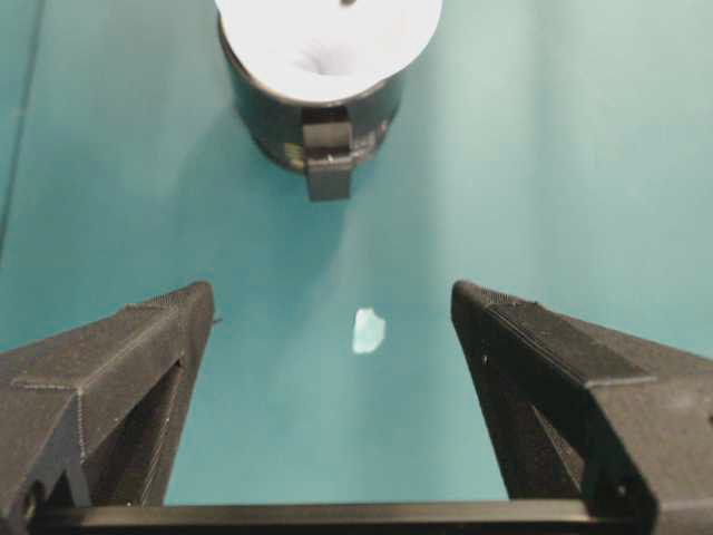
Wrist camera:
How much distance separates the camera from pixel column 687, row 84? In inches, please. I'd say 12.9 inches.
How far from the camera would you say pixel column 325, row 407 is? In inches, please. 10.8 inches or so.
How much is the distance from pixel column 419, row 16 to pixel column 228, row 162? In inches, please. About 4.8 inches apart.
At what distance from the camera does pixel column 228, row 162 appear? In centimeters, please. It's roughly 30.8 centimeters from the lens.
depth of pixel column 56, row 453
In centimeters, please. Estimated at 8.8 centimeters.
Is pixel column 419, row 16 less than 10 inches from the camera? Yep.
